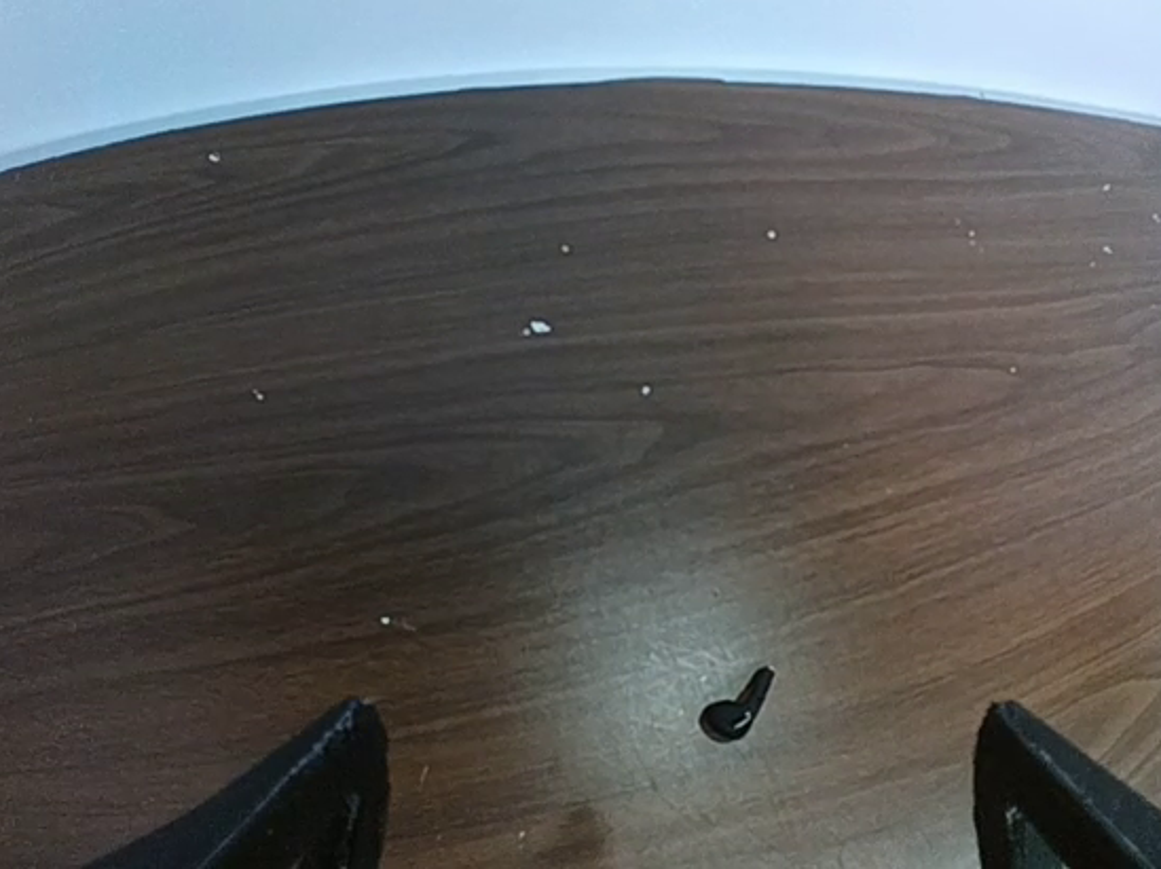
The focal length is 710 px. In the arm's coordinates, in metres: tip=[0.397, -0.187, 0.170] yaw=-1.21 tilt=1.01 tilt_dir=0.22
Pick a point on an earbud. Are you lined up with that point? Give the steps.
Earbud: at (728, 719)
Going straight down, the gripper lands at: (578, 772)
Gap right in the image ≈ 0.053 m
Gap up in the image ≈ 0.022 m
Image right, in the arm's axes = (cos(yaw), sin(yaw)) = (cos(-1.21), sin(-1.21)) = (0.353, -0.936)
Image up, in the arm's axes = (-sin(yaw), cos(yaw)) = (0.936, 0.353)
Move = gap right × image right + gap up × image up = 0.053 × (0.353, -0.936) + 0.022 × (0.936, 0.353) = (0.039, -0.042) m
Goal = tip + move = (0.397, -0.187) + (0.039, -0.042) = (0.436, -0.229) m
Distance to move = √(0.039² + (-0.042)²) = 0.057 m
Lined up (within 0.02 m)? 0.057 ≥ 0.02, so no
